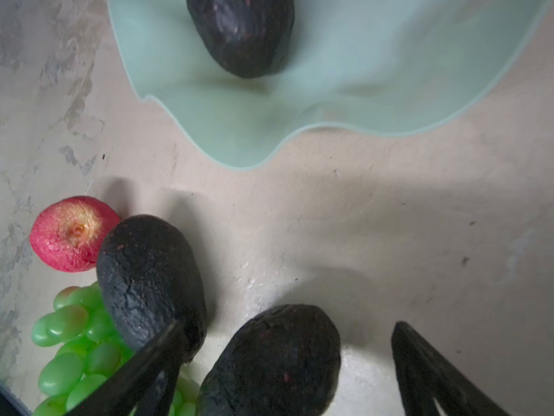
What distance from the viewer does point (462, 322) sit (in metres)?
0.110

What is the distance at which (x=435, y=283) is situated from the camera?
11.5 cm

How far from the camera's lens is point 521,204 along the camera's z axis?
10.3 cm

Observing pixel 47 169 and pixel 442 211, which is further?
pixel 47 169

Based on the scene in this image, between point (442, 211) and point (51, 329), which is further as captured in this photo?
point (51, 329)

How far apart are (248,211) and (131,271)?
75 millimetres

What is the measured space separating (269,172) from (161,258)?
0.274 feet

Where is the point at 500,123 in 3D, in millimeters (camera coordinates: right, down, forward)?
(108, -38, 108)

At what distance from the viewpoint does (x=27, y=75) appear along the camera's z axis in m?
0.330

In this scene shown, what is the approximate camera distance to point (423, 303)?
0.117m

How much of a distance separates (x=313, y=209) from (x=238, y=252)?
61 mm

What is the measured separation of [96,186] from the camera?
244mm

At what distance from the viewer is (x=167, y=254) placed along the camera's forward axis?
14.8 cm

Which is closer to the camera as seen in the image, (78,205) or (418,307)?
(418,307)

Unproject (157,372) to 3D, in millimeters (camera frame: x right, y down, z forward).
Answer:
(-39, 51, 79)

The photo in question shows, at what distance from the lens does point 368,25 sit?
0.134 m

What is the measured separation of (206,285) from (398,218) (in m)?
0.136

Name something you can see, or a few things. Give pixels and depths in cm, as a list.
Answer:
- avocado [150,277]: 13.7 cm
